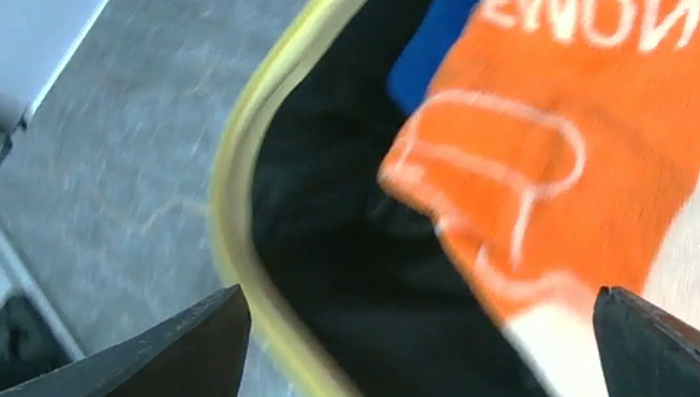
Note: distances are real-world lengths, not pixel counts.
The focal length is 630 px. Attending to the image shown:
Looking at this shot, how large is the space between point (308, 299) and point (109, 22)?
414 mm

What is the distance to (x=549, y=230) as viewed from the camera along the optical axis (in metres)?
0.253

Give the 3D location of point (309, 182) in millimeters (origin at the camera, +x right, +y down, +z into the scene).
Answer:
(-21, -9, 358)

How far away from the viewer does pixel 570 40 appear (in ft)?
0.892

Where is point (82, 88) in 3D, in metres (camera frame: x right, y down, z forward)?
(-0.243, -0.100, 0.620)

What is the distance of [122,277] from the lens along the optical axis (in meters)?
0.530

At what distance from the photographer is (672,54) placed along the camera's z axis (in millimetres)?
246

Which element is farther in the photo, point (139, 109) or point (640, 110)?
point (139, 109)

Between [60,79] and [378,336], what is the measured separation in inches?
18.36

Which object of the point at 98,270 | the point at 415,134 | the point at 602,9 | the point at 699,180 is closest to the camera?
the point at 699,180

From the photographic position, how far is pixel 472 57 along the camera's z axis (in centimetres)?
29.7

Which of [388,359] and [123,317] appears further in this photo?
[123,317]

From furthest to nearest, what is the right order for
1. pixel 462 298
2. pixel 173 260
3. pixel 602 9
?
pixel 173 260
pixel 462 298
pixel 602 9

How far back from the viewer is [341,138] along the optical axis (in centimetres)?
36.7

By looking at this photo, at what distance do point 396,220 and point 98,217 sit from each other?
0.293 m

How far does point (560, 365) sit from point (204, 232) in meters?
0.315

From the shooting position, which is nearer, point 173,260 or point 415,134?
point 415,134

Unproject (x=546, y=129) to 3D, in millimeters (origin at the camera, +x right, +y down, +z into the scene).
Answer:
(85, -30, 267)

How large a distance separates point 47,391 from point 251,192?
10.30 inches

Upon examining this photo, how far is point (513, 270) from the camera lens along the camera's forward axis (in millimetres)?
264

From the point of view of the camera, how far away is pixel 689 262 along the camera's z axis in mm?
223

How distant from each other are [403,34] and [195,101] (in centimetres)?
23.2

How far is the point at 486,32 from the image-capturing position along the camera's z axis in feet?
0.976
